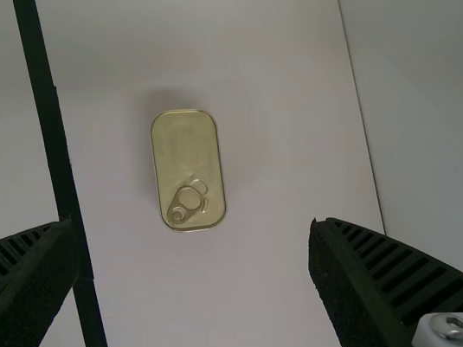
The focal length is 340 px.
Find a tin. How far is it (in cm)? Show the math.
Location: (187, 161)
Opposite edges: (180, 109), (195, 230)
Span in the image = √((195 − 180)² + (230 − 109)²) = 122 px
Real span ≈ 10.0 cm
Depth = focal length × real span / span in the image = 340 × 10.0 / 122 = 27.9 cm
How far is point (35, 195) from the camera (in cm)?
29.9
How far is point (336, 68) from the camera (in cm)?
36.0
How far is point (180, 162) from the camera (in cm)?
27.8
